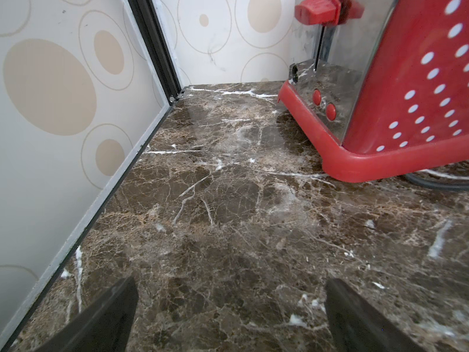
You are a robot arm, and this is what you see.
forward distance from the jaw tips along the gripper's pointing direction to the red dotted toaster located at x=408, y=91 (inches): 3
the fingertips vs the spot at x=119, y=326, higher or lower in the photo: higher
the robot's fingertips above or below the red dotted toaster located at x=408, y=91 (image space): below
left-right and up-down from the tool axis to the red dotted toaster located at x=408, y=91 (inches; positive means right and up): (5, 3)
